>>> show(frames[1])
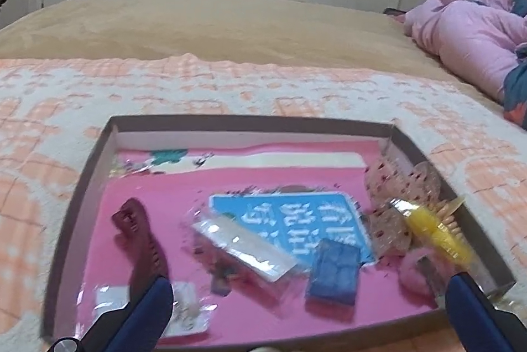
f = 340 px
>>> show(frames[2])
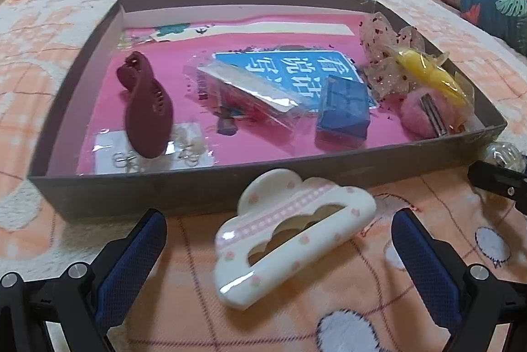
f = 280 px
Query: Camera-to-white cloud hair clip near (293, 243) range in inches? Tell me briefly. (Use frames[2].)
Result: Maybe 3.9 in.
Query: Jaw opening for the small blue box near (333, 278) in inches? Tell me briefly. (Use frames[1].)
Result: Around 1.2 in, I'd say.
